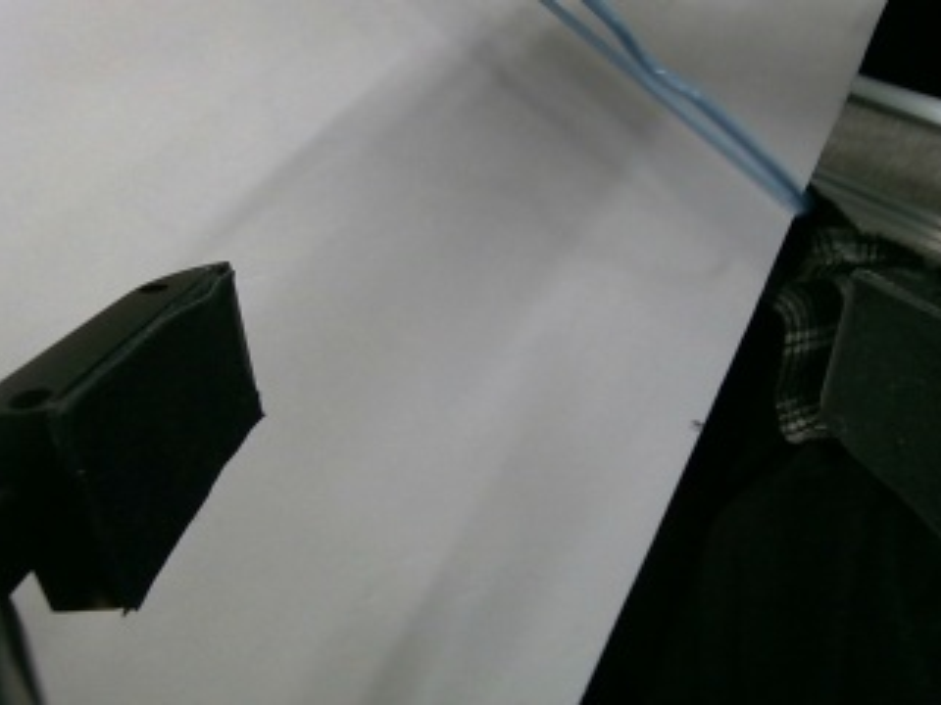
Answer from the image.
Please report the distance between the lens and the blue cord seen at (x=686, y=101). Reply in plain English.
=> Roughly 11.4in.
